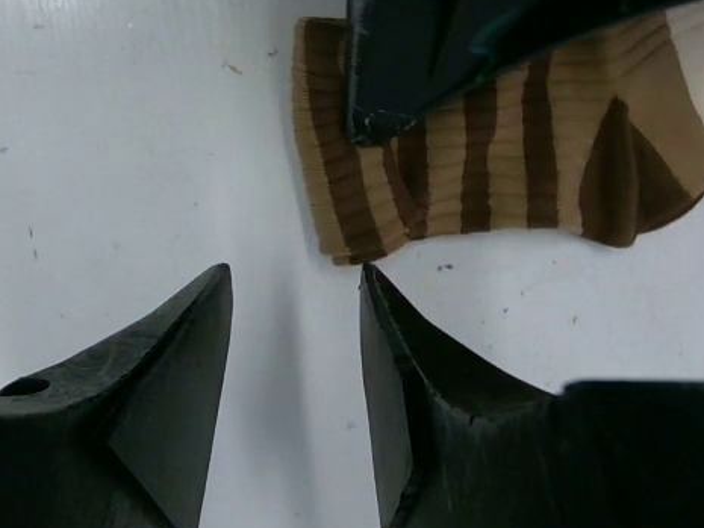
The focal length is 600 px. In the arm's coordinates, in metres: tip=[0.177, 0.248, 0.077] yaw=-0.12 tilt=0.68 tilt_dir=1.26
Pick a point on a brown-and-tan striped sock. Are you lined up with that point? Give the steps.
Brown-and-tan striped sock: at (603, 138)
Going straight down, the gripper lands at: (275, 220)
Gap right in the picture ≈ 0.126 m
Gap up in the picture ≈ 0.027 m
Picture right, in the arm's axes = (cos(yaw), sin(yaw)) = (cos(-0.12), sin(-0.12)) = (0.993, -0.120)
Picture up, in the arm's axes = (-sin(yaw), cos(yaw)) = (0.120, 0.993)
Move = gap right × picture right + gap up × picture up = 0.126 × (0.993, -0.120) + 0.027 × (0.120, 0.993) = (0.128, 0.012) m
Goal = tip + move = (0.177, 0.248) + (0.128, 0.012) = (0.305, 0.260) m
Distance to move = √(0.128² + 0.012²) = 0.129 m
Lined up (within 0.02 m)? 0.129 ≥ 0.02, so no
